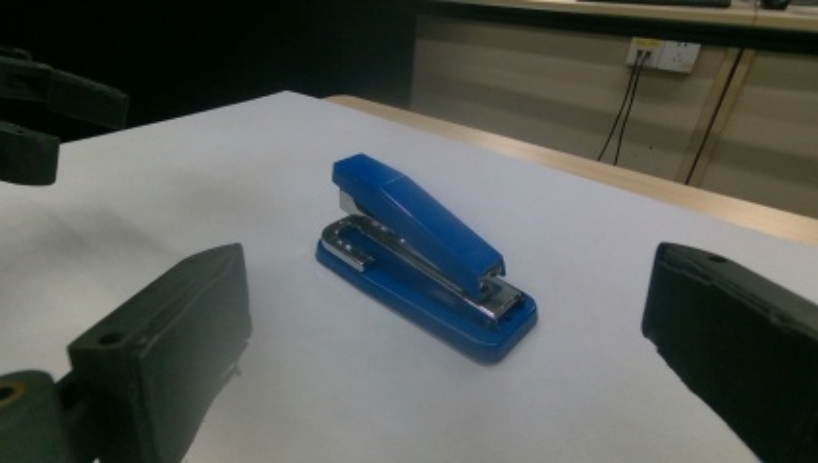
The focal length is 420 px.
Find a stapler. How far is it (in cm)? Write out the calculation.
Location: (398, 247)
Opposite edges: (342, 205), (528, 329)
Apparent size = √((528 - 342)² + (329 - 205)²) = 224 px
True size ≈ 12.9 cm
Depth = focal length × true size / apparent size = 420 × 12.9 / 224 = 24.2 cm
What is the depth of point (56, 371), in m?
0.187
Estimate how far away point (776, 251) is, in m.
0.274
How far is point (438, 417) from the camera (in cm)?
17.2
